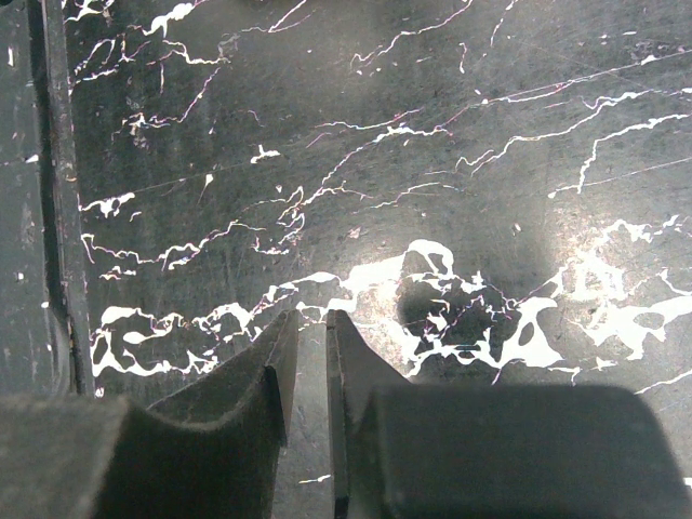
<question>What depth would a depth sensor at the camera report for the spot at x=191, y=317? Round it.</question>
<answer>25 centimetres</answer>
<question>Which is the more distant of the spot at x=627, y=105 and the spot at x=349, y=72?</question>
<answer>the spot at x=349, y=72</answer>
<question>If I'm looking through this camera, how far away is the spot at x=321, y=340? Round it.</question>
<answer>22 centimetres</answer>
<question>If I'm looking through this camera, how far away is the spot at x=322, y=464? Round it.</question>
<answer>22 centimetres</answer>
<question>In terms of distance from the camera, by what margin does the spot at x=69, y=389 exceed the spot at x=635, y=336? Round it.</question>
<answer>11 centimetres</answer>
